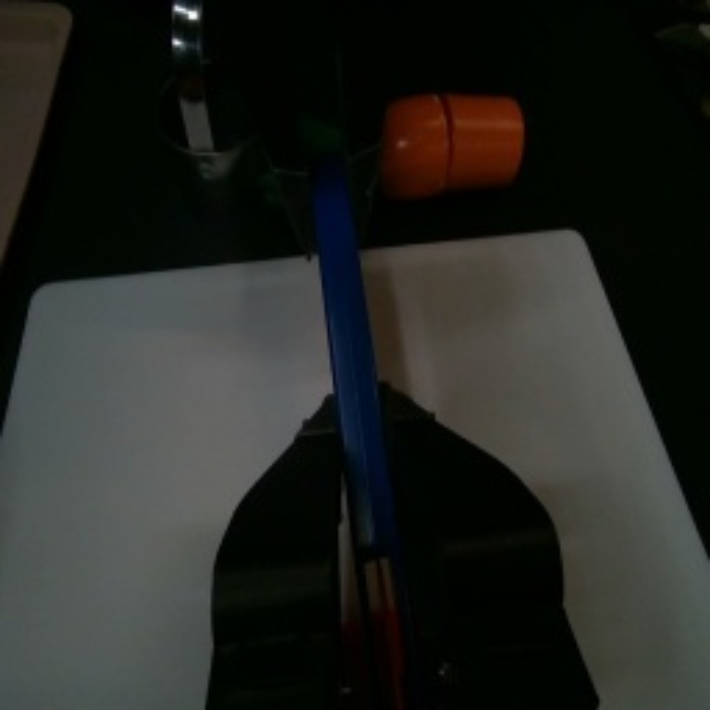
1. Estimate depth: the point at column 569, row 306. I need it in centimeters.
20.4cm
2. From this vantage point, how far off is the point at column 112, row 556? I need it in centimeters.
16.0cm
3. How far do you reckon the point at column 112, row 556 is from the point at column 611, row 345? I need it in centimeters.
21.9cm
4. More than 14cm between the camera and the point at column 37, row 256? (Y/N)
Y
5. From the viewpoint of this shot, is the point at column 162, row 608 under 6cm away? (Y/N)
N
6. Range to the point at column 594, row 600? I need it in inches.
6.2in
